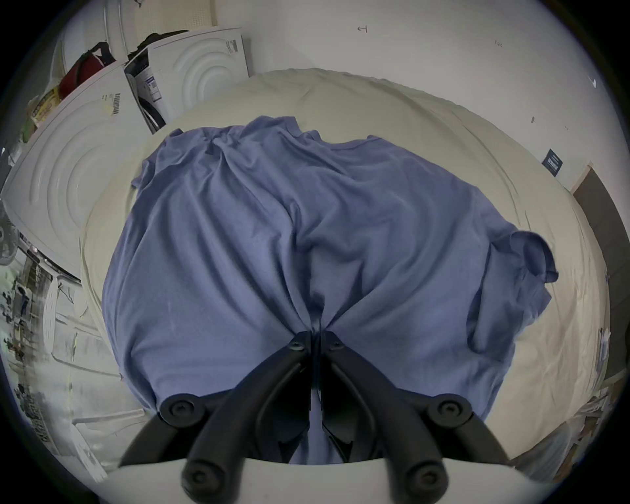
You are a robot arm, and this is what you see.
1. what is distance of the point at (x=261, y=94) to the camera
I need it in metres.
0.364
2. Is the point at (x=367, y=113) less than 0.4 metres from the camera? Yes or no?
Yes
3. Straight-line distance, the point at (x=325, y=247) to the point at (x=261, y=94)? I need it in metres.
0.486
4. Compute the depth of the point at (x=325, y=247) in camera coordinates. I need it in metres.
0.161
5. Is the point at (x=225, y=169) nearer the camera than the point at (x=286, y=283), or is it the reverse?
point at (x=286, y=283)
